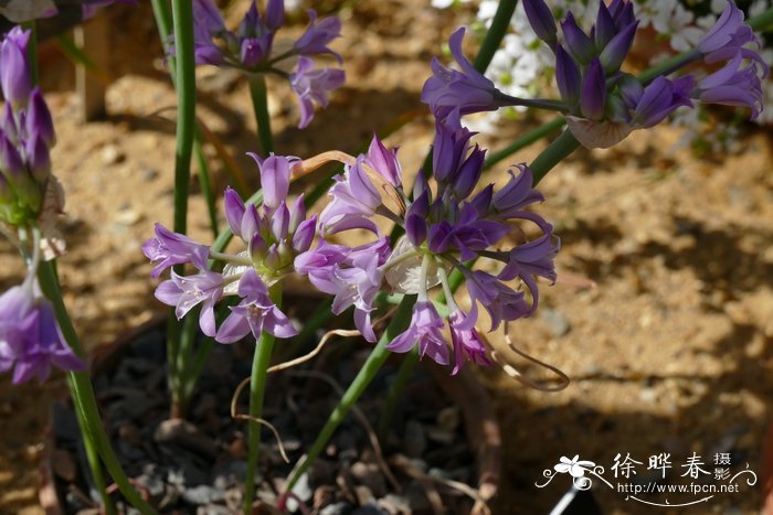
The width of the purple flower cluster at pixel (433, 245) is 6 cm.
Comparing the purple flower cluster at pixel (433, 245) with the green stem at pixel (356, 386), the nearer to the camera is the purple flower cluster.
